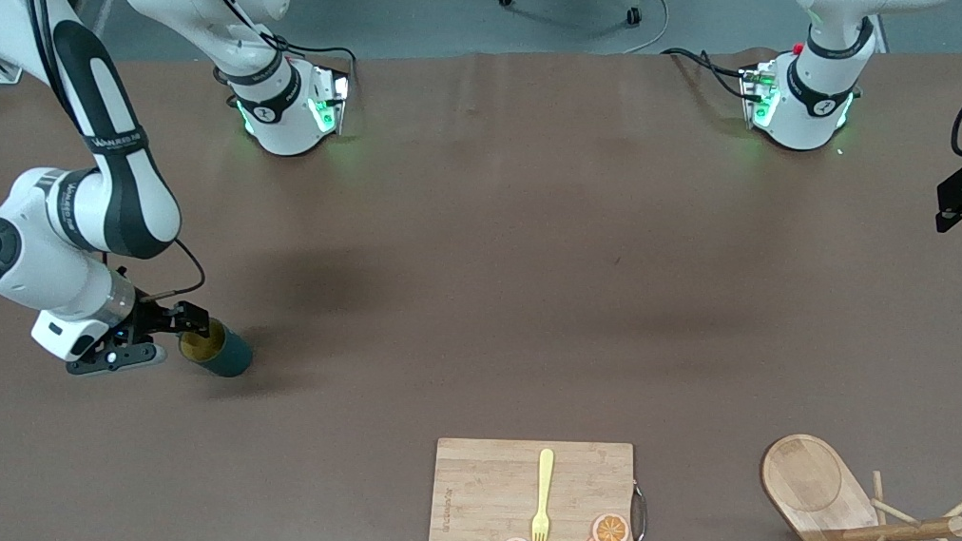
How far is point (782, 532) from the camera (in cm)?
101.4
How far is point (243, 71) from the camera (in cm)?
108.7
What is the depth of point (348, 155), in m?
1.294
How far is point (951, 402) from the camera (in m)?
1.084
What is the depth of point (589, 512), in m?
1.016
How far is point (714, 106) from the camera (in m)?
1.324
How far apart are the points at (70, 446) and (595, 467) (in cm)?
90.6
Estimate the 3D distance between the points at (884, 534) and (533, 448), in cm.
53.1
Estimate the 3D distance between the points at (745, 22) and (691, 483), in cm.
211.6
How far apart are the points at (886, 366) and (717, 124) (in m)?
0.590
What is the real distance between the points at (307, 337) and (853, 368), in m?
0.987
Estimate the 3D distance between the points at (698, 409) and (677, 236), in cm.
34.5
